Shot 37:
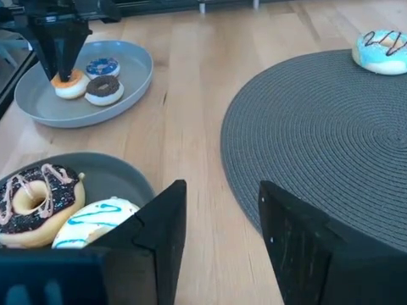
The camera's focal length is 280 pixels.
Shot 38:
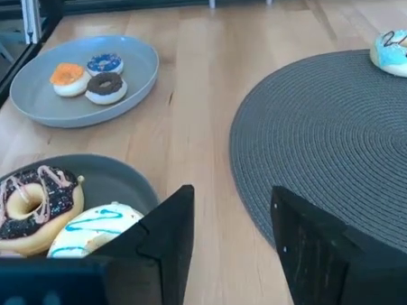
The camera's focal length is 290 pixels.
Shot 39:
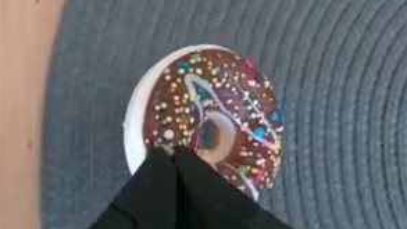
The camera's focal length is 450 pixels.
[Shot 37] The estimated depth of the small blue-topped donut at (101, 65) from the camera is 39.9 centimetres.
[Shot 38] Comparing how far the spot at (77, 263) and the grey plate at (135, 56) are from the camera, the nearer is the spot at (77, 263).
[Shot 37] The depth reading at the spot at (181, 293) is 21.2 centimetres.
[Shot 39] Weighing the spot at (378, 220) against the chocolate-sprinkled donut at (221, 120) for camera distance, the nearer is the chocolate-sprinkled donut at (221, 120).
